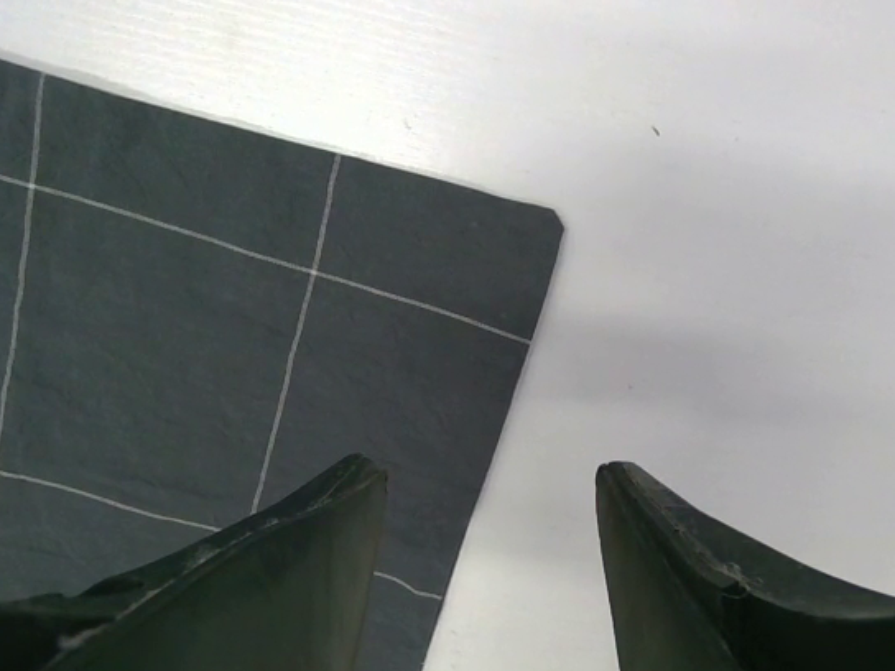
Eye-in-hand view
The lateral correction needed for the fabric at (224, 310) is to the left.
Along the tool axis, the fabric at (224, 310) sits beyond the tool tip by 7.5 cm.
